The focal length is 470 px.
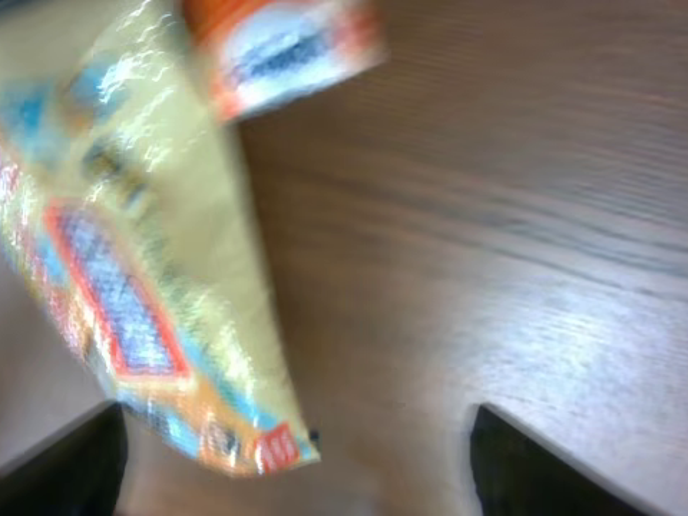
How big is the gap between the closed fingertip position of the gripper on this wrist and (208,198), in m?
0.093

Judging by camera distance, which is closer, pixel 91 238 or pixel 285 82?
pixel 285 82

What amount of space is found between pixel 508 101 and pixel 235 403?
0.155 meters

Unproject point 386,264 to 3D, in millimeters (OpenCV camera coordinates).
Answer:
(18, 3, 203)

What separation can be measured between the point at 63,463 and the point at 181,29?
123 millimetres

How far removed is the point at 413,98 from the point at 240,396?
134mm

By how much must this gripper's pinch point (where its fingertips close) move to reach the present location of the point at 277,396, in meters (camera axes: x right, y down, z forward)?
(-0.019, 0.025, 0.104)

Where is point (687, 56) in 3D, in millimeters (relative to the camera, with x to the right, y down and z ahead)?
(103, -61, 151)

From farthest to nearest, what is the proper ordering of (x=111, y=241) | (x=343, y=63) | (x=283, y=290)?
(x=283, y=290) → (x=111, y=241) → (x=343, y=63)

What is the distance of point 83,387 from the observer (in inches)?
11.17

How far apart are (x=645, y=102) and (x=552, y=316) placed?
0.289 ft

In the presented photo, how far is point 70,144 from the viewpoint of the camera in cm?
14.7

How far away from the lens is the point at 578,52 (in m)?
0.154

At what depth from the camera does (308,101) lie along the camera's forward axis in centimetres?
17.2

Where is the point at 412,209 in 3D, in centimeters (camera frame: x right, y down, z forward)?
(2.7, -1.9, 18.9)

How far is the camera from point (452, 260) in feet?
0.649

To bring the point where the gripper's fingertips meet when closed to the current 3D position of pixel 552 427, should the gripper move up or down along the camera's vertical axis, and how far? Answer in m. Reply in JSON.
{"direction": "down", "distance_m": 0.048}

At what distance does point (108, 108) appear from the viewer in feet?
0.465

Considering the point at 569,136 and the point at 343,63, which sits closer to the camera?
the point at 343,63

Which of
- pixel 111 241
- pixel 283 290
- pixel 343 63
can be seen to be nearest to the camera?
pixel 343 63

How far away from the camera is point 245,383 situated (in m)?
0.188

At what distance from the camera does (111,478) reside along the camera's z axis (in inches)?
3.30

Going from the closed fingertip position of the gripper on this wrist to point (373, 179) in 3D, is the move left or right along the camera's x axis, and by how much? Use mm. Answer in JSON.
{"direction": "right", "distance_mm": 21}

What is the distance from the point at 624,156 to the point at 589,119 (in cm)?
1.8

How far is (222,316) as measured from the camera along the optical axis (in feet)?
0.569

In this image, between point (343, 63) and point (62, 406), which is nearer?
point (343, 63)

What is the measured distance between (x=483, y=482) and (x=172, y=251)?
0.122 meters
